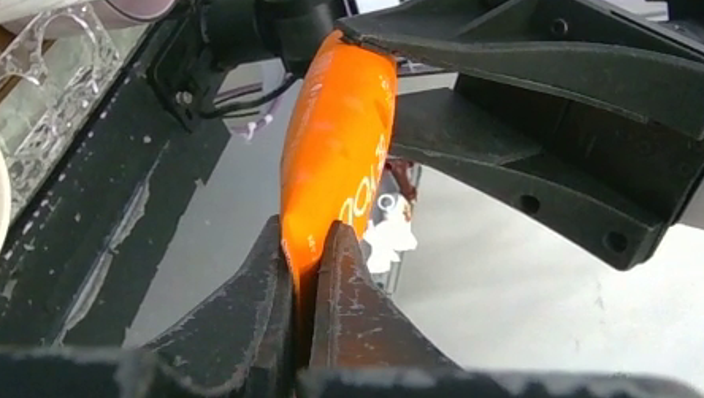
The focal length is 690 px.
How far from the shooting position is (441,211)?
1.571 metres

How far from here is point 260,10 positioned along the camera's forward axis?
0.559m

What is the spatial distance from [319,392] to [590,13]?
0.222m

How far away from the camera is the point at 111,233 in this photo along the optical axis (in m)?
0.490

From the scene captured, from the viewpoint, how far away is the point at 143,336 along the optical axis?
1.687 ft

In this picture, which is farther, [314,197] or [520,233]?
[520,233]

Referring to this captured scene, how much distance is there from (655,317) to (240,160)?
1339 mm

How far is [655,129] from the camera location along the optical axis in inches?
9.13

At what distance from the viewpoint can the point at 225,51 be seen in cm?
59.1

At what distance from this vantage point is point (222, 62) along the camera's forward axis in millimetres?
605

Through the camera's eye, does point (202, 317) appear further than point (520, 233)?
No

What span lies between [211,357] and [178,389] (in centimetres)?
3.6

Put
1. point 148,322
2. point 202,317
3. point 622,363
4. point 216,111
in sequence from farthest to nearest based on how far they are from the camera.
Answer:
point 622,363
point 216,111
point 148,322
point 202,317

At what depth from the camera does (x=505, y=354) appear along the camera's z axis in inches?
76.06

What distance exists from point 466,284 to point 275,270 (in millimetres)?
1677

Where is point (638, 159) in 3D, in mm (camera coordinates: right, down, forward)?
(99, -14, 238)

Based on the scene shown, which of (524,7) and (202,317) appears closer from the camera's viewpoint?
(202,317)

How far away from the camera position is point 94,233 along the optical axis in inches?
18.72

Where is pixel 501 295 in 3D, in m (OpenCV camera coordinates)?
(0.375, 0.240, 1.740)

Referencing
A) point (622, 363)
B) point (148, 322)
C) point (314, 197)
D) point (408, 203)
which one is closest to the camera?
point (314, 197)

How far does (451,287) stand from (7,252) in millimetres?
1446

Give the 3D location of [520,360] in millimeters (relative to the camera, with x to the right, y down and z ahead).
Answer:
(466, 445, 1928)

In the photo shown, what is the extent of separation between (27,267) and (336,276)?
37.5 centimetres
